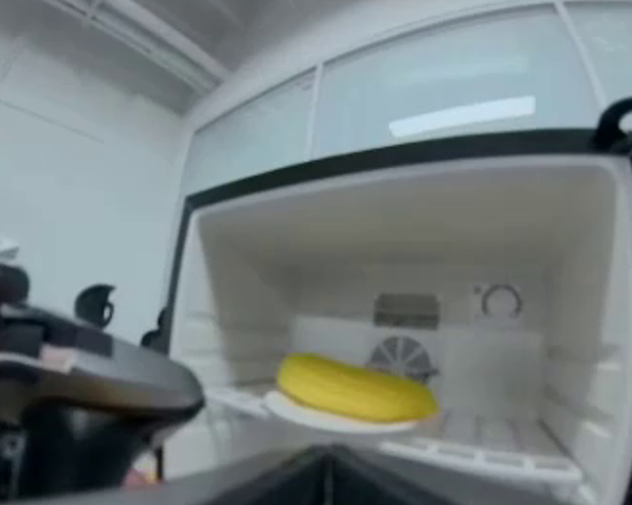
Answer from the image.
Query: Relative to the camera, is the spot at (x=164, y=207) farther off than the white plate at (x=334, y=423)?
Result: Yes.
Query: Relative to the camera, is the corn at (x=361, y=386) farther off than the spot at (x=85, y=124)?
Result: No.
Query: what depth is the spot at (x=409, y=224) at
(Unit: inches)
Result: About 10.3 inches from the camera.
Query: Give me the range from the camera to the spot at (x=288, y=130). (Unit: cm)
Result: Around 136.6 centimeters.
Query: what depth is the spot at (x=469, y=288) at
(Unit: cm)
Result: Estimated at 32.9 centimeters.
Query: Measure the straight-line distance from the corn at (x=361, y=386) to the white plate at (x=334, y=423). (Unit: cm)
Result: About 3.8 centimeters.
